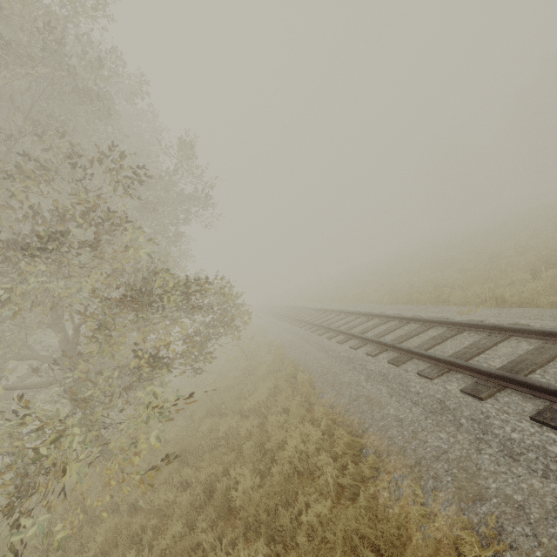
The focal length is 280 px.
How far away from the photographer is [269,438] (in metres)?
6.23

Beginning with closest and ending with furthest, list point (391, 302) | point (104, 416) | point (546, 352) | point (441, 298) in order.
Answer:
point (546, 352), point (104, 416), point (441, 298), point (391, 302)

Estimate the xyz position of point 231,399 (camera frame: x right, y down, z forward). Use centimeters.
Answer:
(-158, 408, 943)

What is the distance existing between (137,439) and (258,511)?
7.40 feet

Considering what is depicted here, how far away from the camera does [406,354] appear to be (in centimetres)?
655

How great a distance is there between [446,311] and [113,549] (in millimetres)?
10028

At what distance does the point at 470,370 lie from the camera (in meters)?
4.84

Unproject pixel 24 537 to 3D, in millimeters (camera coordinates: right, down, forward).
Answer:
(-5757, 5876, 6320)

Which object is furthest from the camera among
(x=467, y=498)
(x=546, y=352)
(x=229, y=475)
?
(x=229, y=475)

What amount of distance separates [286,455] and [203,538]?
68.0 inches

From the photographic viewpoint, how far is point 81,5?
6312 mm

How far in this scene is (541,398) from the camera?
370 centimetres

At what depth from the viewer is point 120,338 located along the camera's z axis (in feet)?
17.6

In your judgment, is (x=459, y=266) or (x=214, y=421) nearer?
(x=214, y=421)

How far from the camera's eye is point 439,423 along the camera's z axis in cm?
430

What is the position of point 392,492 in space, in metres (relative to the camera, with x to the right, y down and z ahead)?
(1.56, 2.94, 3.83)

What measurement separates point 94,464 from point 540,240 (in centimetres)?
1837

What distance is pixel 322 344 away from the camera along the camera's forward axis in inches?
415

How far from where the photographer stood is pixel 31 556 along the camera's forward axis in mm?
5797

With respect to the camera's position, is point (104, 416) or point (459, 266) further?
point (459, 266)

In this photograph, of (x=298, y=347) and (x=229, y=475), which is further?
(x=298, y=347)

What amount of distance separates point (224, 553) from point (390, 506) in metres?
2.44
